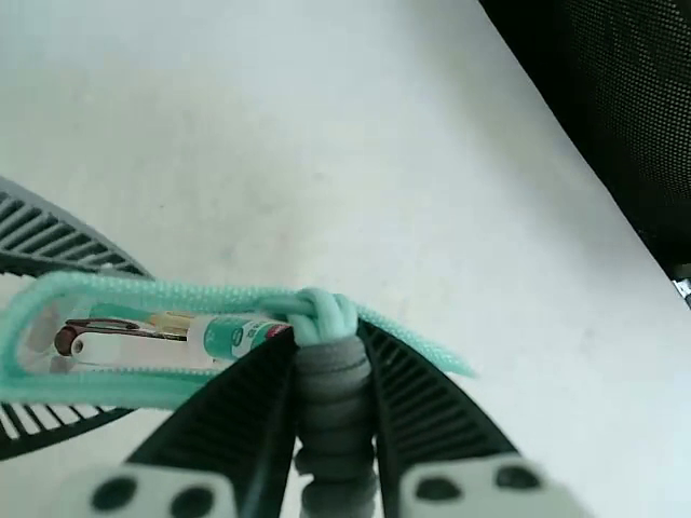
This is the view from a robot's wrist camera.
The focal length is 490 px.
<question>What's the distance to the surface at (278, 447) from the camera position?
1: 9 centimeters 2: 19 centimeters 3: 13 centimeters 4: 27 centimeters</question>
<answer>1</answer>
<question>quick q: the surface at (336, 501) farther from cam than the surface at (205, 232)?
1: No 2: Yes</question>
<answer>1</answer>
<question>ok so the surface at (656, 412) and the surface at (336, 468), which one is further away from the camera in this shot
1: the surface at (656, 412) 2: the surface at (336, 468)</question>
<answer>1</answer>
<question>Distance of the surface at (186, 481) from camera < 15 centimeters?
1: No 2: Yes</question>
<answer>2</answer>
